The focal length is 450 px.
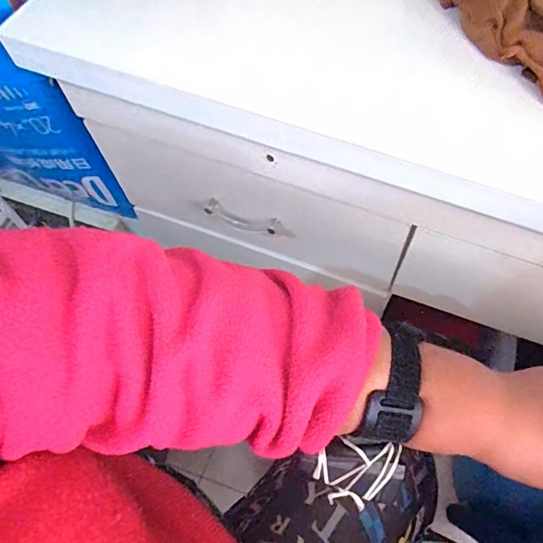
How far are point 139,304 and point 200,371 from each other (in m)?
0.043

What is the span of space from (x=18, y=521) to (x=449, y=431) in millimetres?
213

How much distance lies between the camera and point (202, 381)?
0.228 metres

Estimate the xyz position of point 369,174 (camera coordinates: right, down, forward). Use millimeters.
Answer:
(70, -68, 315)

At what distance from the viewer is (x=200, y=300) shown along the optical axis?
23.5 cm

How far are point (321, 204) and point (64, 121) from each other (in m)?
0.268

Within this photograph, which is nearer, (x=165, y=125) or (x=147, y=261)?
(x=147, y=261)

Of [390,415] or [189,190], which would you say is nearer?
[390,415]

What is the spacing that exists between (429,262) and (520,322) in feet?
0.384

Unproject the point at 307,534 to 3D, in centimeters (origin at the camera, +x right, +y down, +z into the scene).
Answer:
(3.1, 22.1, 36.8)

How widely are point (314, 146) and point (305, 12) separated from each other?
0.197m

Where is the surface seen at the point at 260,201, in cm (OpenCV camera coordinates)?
(-0.8, -6.2, 41.6)

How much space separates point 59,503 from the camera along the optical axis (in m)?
0.214

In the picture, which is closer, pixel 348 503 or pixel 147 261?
pixel 147 261

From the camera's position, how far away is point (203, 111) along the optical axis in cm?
33.0

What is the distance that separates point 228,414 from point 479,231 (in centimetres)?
22.4

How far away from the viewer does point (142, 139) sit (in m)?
0.398

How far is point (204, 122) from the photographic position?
33.9 cm

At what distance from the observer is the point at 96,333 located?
0.701ft

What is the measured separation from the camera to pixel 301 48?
0.457m

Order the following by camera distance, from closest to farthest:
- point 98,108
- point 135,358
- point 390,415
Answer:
point 135,358 → point 390,415 → point 98,108

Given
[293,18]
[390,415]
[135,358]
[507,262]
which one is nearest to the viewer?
[135,358]

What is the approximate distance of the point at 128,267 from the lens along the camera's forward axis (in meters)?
0.232
